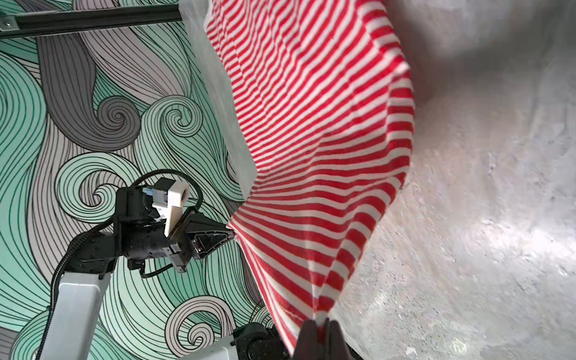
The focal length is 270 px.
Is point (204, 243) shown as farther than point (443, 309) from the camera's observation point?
Yes

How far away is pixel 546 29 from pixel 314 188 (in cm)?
13.8

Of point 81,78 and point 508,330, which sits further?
point 81,78

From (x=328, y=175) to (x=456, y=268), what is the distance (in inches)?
4.07

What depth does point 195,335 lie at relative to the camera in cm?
82.4

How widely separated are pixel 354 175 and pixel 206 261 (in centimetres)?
75.7

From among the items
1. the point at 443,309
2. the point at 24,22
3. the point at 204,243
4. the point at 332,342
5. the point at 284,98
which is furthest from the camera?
the point at 24,22

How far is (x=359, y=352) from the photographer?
1.219ft

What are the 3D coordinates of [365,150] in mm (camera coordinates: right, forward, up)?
(51, 170, 18)

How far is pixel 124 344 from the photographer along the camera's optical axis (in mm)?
767

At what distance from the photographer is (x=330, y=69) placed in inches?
7.41

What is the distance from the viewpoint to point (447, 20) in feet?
0.41

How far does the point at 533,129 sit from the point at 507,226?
50 mm

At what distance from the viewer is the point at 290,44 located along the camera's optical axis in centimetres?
22.5

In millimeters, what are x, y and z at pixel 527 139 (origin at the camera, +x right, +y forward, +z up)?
(107, 110, 17)

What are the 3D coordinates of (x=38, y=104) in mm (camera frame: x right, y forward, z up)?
(-580, 715, 166)

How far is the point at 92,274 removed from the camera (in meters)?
0.50

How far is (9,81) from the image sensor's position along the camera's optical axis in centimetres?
69.9

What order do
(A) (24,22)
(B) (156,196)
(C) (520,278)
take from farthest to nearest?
(A) (24,22)
(B) (156,196)
(C) (520,278)

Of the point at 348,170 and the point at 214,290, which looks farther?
the point at 214,290

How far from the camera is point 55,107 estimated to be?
2.381 feet

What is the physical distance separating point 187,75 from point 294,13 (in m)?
0.70

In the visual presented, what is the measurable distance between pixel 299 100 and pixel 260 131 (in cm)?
9.0
